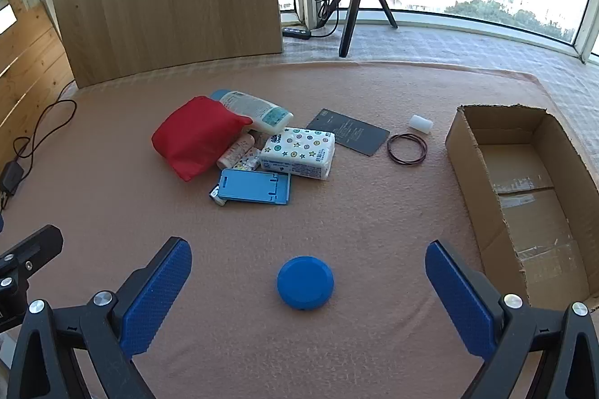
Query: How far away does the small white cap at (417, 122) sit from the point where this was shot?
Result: 34.4 cm.
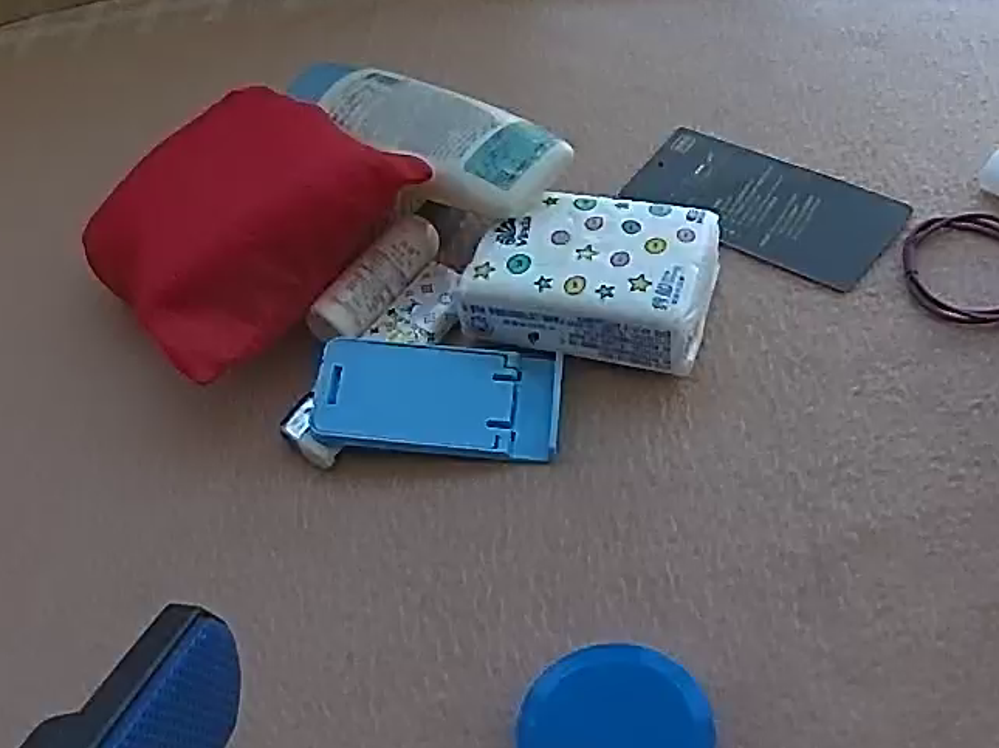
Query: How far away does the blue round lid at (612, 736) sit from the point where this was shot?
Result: 22.1 cm.
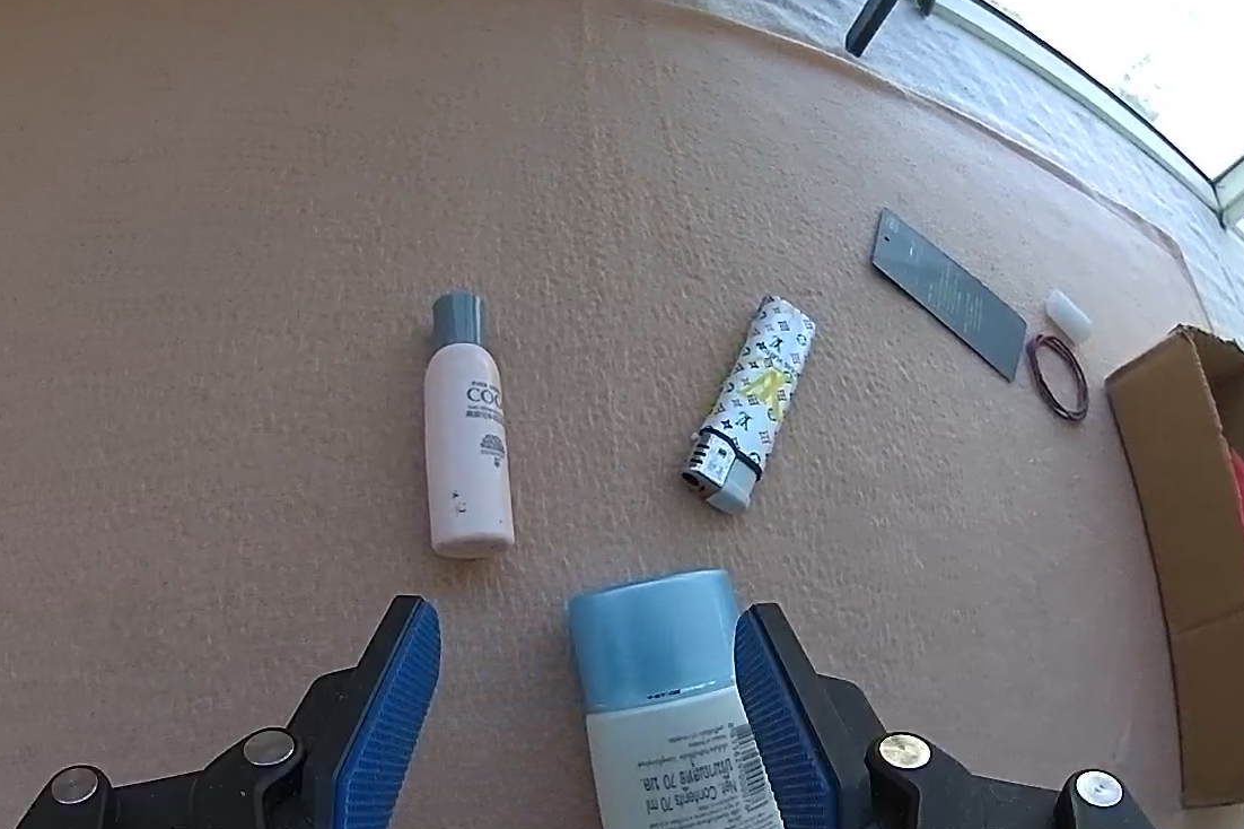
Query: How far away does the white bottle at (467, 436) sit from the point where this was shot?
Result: 16.9 cm.
